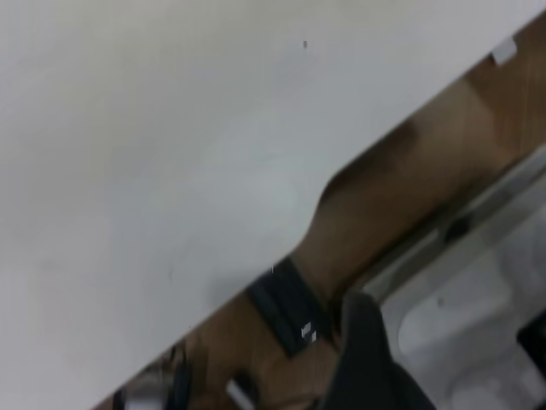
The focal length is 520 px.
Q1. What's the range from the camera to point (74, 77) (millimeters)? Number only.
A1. 385

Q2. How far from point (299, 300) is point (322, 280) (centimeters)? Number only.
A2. 7.9

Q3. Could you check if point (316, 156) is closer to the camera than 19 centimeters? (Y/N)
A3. N

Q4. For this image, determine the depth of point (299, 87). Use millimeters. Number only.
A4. 393

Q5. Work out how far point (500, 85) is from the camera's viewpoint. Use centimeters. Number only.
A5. 121.7

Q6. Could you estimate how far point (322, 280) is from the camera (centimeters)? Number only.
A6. 117.3

